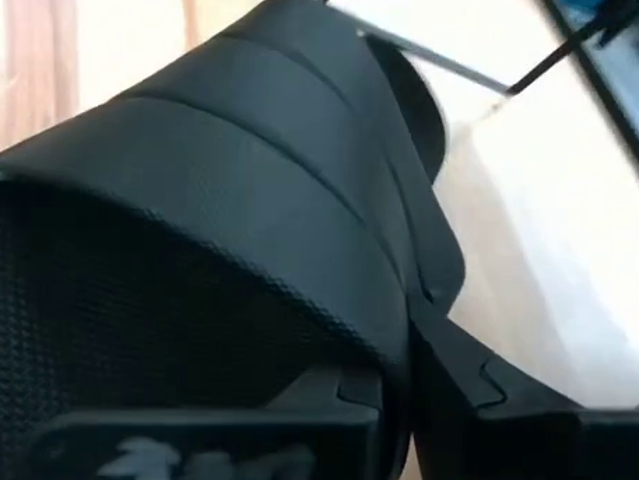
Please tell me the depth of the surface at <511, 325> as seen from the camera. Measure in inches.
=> 8.6 inches
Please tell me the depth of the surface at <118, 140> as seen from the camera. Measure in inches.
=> 3.2 inches
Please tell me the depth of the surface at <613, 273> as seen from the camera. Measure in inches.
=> 12.0 inches
